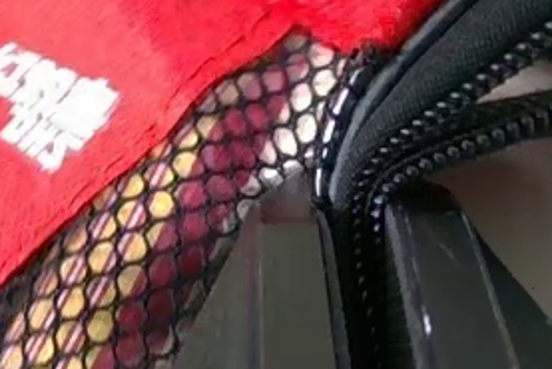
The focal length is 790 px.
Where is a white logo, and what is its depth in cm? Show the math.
Location: (40, 108)
Edge pixels: (3, 140), (58, 65)
Apparent size = sqrt((58 - 3)**2 + (140 - 65)**2) = 93 px
Physical size ~ 1.4 cm
Depth = focal length * physical size / apparent size = 790 * 1.4 / 93 = 11.9 cm
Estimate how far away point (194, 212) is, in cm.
9.6
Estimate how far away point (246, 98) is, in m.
0.098
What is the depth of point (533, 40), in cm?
7.7
